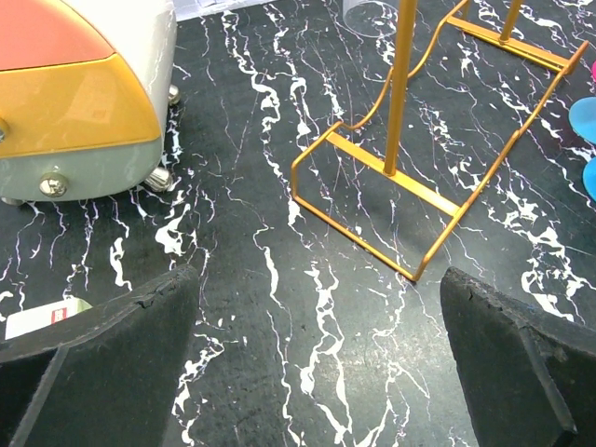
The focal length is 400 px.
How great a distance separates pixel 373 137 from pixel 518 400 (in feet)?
1.268

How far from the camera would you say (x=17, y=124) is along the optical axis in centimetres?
31.8

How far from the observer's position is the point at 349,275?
1.214ft

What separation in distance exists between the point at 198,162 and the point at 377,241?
215 mm

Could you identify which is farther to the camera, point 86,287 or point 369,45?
point 369,45

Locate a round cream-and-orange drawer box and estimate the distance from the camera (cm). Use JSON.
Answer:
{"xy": [49, 102], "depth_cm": 30.4}

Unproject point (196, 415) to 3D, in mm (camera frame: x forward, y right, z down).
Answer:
(325, -80, 154)

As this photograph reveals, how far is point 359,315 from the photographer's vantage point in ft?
1.150

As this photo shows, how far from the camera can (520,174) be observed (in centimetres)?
40.4

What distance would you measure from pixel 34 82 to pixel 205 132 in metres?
0.200

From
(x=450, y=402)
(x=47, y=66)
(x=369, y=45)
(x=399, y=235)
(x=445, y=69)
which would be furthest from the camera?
(x=369, y=45)

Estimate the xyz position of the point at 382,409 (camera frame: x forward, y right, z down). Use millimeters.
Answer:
(312, 67, 147)

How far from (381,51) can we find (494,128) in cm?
17.8

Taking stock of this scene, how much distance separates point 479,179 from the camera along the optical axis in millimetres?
407

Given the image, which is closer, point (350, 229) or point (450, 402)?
point (450, 402)

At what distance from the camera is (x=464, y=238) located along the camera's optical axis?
0.376 metres

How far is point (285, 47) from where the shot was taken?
1.756 ft

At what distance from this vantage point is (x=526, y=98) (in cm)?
45.4
